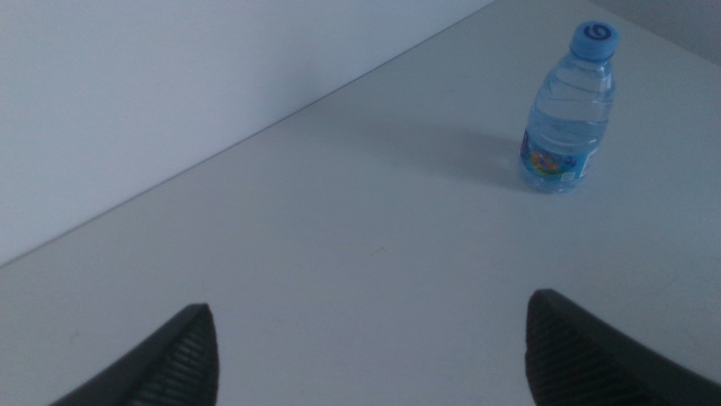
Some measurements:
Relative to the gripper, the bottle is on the right.
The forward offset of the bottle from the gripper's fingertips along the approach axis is 12.5 in.
